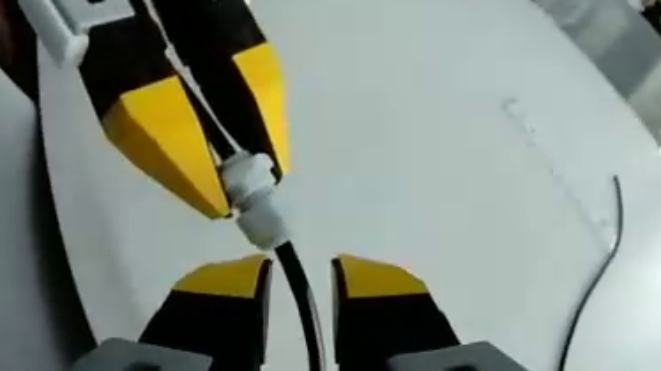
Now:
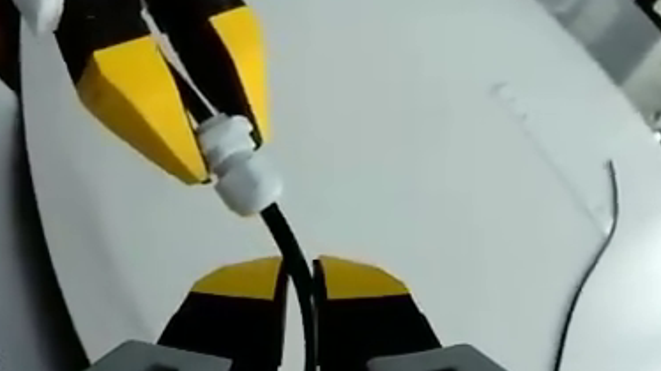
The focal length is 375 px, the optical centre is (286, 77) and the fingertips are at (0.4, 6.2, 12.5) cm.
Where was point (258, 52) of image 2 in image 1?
[279, 89]
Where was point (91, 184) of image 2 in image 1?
[110, 194]
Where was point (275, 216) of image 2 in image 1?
[287, 250]
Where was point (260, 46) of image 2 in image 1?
[281, 83]
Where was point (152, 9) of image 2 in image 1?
[176, 46]
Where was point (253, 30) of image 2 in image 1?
[274, 68]
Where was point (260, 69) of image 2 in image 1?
[281, 105]
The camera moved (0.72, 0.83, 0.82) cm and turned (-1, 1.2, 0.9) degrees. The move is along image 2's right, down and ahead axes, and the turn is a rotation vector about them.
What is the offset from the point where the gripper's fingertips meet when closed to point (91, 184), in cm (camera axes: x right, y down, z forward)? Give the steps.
Same point in image 1: (110, 194)
Lens distortion: too large to triangulate
Depth by eye ≈ 25.7 cm
Right of the camera ≈ -15.4 cm
Down from the camera ≈ 8.5 cm
From the fingertips = (right, down, depth) - fingertips = (-15.4, 8.5, 25.7) - (0.4, 6.2, 12.5) = (-15.8, 2.3, 13.2) cm
Between the fingers? no
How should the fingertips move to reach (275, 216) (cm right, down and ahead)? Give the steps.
Same point in image 1: (287, 250)
Lens distortion: too large to triangulate
Depth by eye ≈ 11.4 cm
Right of the camera ≈ -0.4 cm
Down from the camera ≈ 4.5 cm
From the fingertips = (right, down, depth) - fingertips = (-0.4, 4.5, 11.4) - (0.4, 6.2, 12.5) = (-0.8, -1.7, -1.1) cm
Between the fingers? maybe
